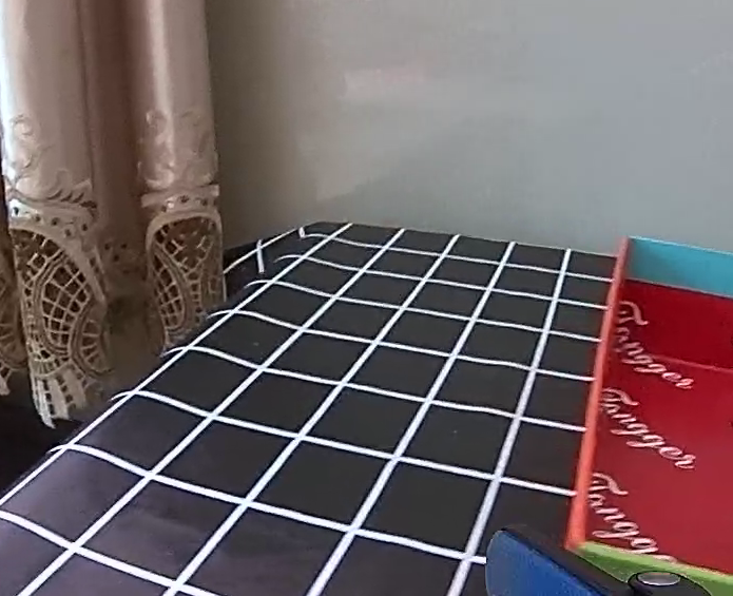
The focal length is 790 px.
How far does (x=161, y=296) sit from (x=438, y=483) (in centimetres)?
38.2

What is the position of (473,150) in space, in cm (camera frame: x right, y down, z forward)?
(8.1, -10.9, 57.4)

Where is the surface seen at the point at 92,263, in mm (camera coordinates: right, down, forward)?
(-199, -27, 549)

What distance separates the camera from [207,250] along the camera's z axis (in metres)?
0.598

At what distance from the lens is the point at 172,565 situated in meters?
0.230

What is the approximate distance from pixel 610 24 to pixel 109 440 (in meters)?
0.434

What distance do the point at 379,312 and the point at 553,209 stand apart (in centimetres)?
21.0

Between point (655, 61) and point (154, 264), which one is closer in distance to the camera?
point (655, 61)

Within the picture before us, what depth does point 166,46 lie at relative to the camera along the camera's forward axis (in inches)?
21.14

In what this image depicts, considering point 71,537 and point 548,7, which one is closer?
point 71,537

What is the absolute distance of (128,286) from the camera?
59.8cm

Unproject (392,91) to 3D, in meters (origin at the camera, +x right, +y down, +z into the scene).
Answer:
(0.023, -0.155, 0.578)

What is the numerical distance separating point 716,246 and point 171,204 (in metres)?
0.407

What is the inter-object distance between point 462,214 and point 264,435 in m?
0.330

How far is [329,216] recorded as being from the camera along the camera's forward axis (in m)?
0.626

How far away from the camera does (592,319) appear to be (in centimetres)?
42.8

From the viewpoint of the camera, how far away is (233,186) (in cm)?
64.5

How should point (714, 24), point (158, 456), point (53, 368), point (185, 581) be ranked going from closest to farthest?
point (185, 581) < point (158, 456) < point (714, 24) < point (53, 368)

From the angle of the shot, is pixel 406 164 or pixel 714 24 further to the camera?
pixel 406 164

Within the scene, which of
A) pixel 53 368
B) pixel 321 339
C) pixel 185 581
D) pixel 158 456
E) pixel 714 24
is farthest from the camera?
pixel 53 368

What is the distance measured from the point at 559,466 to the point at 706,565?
0.242 ft

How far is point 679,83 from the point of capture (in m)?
0.511

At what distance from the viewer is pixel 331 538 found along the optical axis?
248 millimetres
